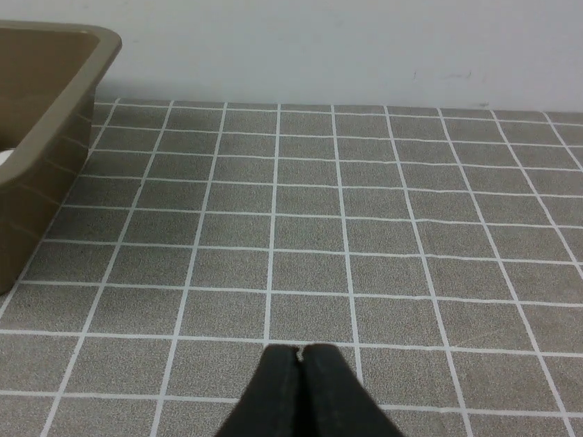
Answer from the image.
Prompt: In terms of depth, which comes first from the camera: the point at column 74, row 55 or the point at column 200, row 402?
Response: the point at column 200, row 402

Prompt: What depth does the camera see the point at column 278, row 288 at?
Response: approximately 37.0 centimeters

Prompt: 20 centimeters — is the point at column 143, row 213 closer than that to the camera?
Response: no

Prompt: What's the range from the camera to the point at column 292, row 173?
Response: approximately 47.6 centimeters

